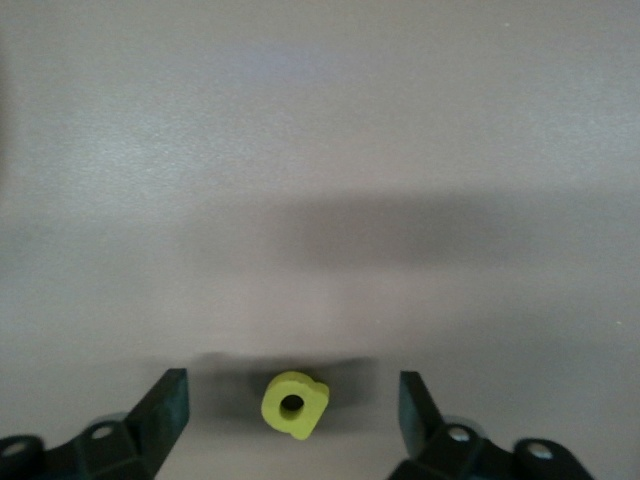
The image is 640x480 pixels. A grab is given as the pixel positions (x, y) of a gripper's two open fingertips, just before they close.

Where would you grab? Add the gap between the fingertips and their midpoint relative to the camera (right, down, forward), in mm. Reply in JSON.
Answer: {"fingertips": [[243, 374], [341, 421]], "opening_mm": 47, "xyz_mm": [-13, 68, 167]}

